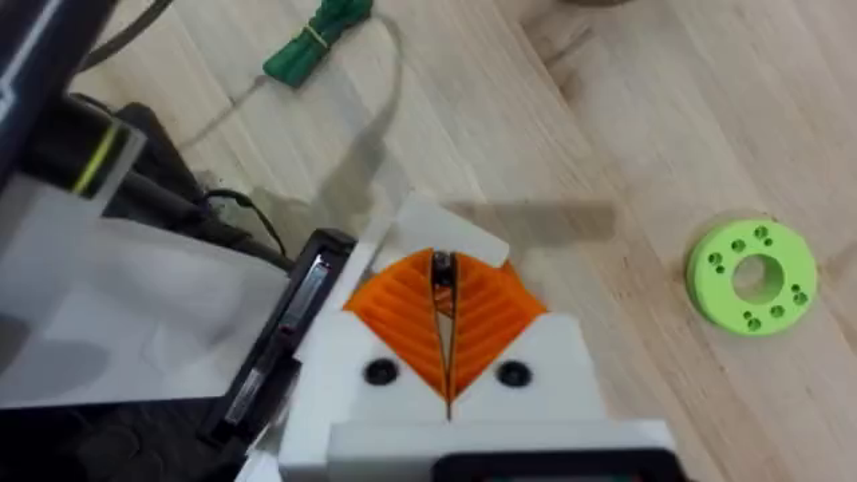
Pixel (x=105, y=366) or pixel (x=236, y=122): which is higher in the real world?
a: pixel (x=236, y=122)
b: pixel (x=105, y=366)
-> b: pixel (x=105, y=366)
